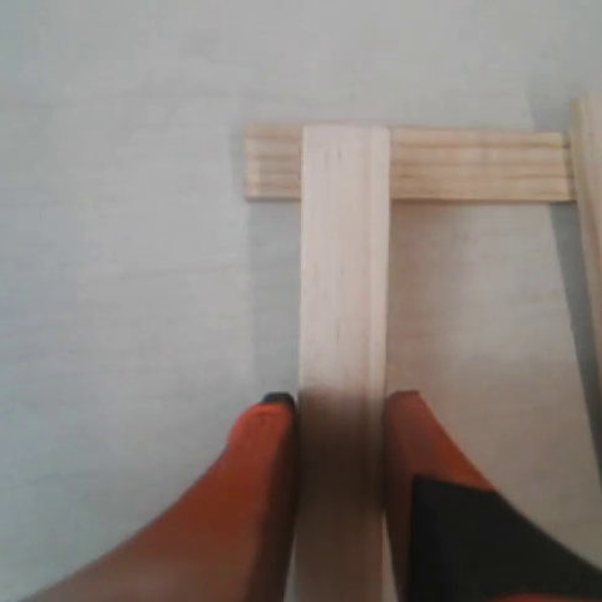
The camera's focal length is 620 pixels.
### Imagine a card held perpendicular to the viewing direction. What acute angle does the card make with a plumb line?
79°.

